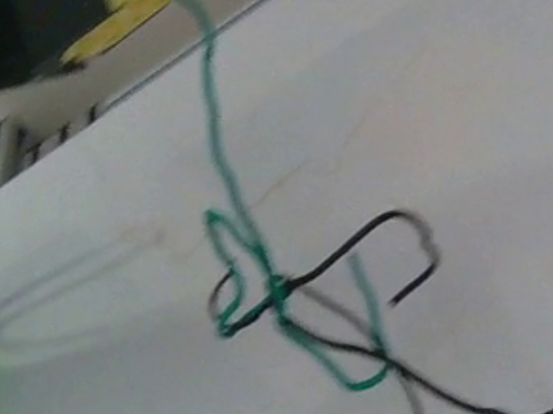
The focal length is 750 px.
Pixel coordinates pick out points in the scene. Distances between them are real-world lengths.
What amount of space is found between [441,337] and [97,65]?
46.9 cm

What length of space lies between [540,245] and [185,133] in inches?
10.67

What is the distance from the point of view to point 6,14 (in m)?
0.246

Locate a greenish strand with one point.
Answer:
(213, 130)

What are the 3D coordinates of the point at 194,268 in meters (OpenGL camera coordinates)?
(-0.040, -0.031, -0.388)

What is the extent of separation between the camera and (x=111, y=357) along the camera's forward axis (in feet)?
1.255

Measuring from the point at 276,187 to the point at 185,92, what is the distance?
15.9 cm

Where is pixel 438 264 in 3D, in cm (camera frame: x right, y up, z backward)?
(6.5, -2.3, -29.5)

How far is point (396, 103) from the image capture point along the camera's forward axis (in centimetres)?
37.8

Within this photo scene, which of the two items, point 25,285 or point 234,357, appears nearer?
point 234,357

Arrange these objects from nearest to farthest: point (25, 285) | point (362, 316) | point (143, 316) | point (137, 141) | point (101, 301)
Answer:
point (362, 316), point (143, 316), point (101, 301), point (25, 285), point (137, 141)

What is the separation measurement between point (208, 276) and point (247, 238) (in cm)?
2.7

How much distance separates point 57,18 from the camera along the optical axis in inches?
9.45

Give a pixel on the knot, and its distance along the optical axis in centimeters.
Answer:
(274, 285), 34.2 centimeters

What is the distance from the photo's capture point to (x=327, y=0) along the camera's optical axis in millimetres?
488

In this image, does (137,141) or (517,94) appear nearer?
(517,94)

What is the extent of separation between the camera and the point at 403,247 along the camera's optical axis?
1.024ft

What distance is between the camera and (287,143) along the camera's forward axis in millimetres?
411

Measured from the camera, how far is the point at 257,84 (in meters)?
0.472
